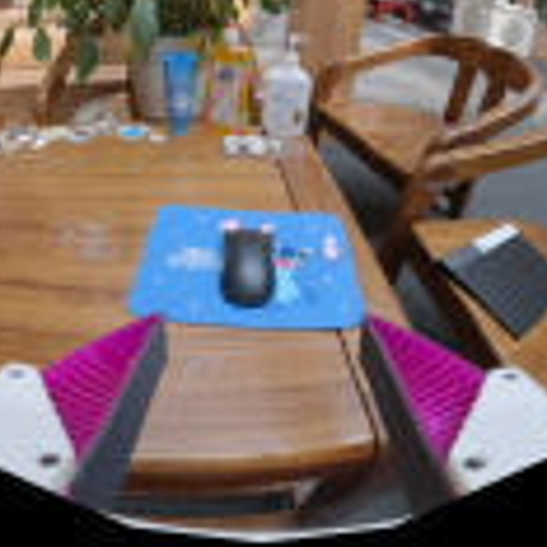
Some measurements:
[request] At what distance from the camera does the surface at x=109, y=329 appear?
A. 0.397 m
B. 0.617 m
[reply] A.
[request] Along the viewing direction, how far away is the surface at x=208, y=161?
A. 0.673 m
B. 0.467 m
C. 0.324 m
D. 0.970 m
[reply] A.
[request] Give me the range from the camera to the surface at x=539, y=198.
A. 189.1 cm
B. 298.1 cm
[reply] A.
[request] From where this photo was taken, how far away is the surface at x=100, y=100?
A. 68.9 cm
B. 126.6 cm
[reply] B.
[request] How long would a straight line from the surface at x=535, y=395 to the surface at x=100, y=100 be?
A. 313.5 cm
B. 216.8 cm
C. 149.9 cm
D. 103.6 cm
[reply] C.
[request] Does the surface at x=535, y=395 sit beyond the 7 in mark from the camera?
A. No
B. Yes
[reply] A.
